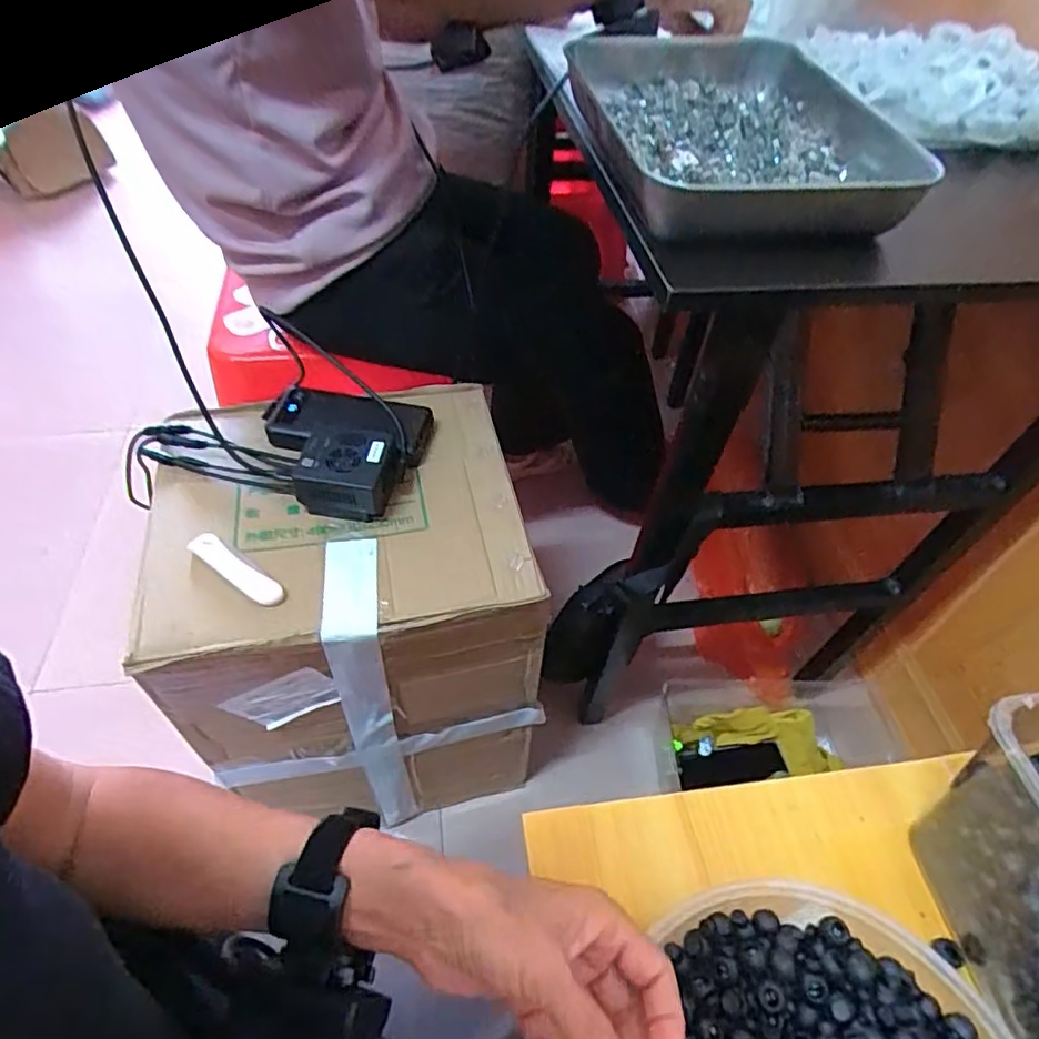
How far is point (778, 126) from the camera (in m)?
0.47
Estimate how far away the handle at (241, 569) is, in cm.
53.7
